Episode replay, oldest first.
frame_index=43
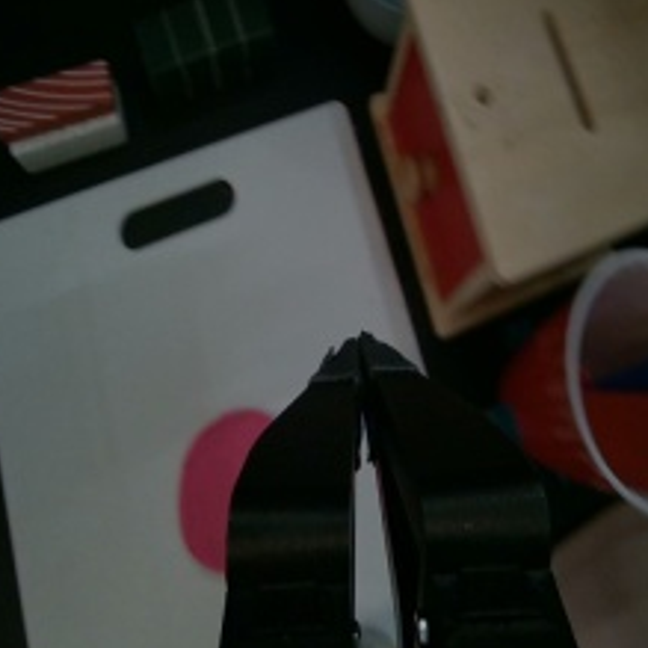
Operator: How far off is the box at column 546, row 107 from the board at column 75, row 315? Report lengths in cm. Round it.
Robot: 30 cm
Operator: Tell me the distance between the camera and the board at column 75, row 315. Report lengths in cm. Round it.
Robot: 30 cm
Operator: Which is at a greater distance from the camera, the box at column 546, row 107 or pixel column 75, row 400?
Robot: pixel column 75, row 400
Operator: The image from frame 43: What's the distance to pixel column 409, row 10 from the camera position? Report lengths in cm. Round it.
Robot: 24 cm
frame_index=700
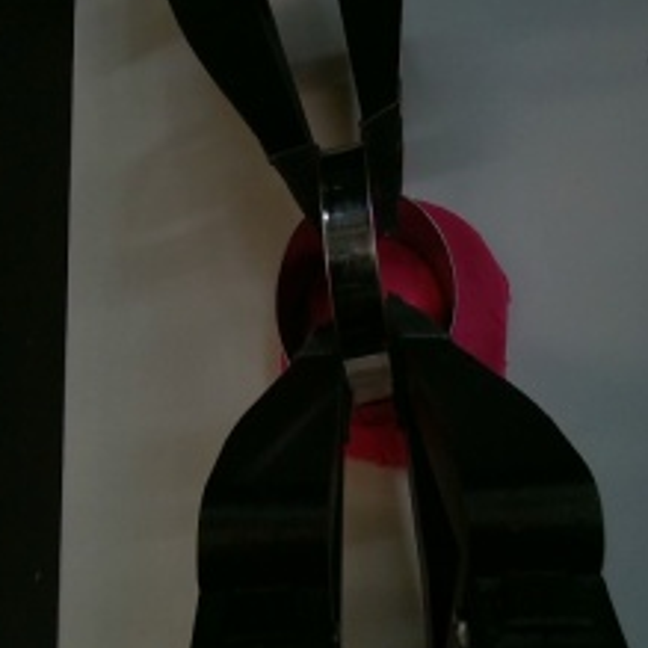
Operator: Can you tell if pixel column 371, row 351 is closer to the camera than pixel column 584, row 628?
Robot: nope
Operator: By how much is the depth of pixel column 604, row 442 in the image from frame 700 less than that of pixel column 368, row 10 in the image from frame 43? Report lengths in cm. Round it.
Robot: 17 cm
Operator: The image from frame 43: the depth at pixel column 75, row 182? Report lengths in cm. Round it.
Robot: 31 cm
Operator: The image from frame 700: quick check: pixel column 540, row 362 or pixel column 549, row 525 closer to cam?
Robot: pixel column 549, row 525
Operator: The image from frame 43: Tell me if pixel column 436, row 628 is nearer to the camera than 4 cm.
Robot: nope
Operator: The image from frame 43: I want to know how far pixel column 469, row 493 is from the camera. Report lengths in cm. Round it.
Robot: 7 cm
